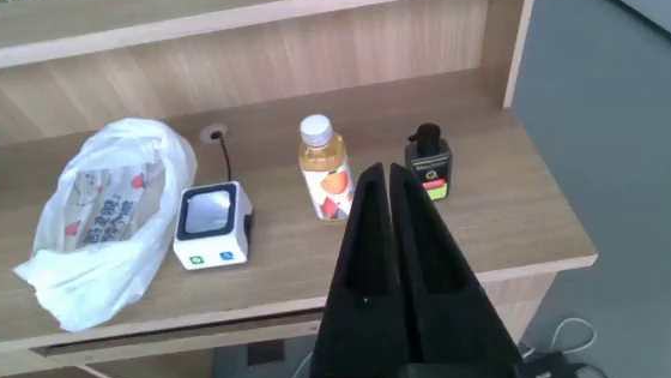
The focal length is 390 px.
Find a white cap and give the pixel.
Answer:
(315, 130)

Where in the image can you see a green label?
(428, 167)

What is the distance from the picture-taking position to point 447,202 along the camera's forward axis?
0.59 metres

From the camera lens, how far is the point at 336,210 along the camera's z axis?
56.4 centimetres

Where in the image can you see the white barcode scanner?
[212, 228]

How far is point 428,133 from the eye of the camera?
1.758 ft

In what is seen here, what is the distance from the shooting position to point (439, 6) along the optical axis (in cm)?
69.7

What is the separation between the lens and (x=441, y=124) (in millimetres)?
703

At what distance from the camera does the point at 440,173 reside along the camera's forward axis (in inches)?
21.96

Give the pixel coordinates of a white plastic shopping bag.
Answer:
(102, 216)
